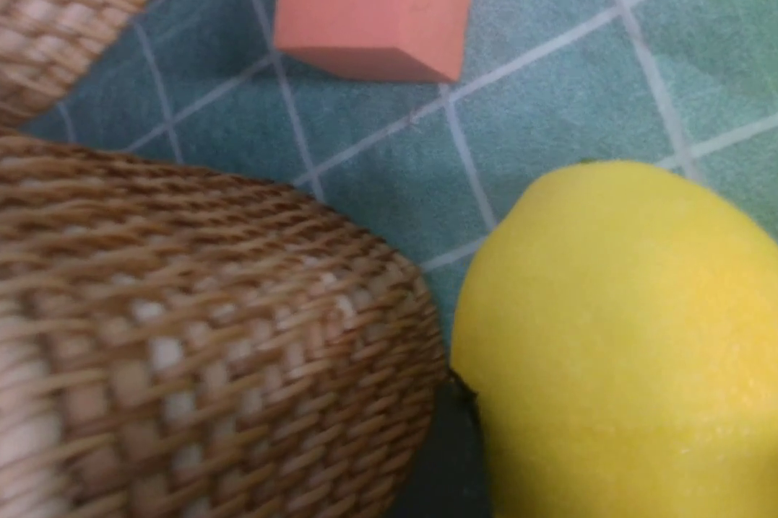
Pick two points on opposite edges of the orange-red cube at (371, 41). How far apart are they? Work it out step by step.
Physical size ~ 5.1 cm
Edges: (273, 41), (464, 41)
Size in the image = 464 - 273 = 191 px
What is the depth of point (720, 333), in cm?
9.4
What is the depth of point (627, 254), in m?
0.101
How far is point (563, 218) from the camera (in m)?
0.110
